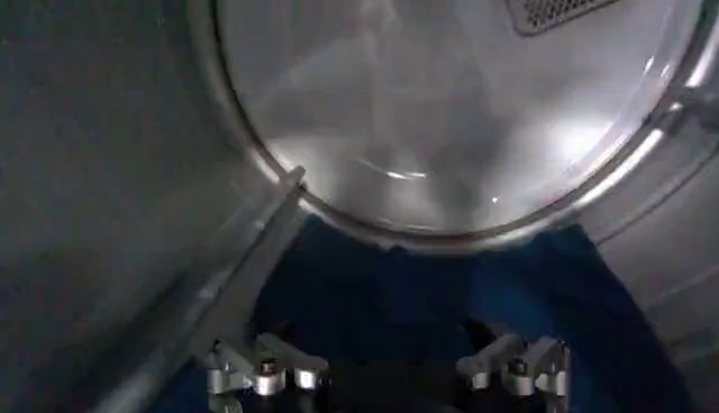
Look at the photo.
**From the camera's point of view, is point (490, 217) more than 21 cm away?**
Yep.

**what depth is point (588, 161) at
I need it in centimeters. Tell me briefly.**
In camera coordinates, point (588, 161) has a depth of 46.2 cm.

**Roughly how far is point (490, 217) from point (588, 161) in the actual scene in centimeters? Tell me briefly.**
Between point (490, 217) and point (588, 161), the distance is 13.6 cm.

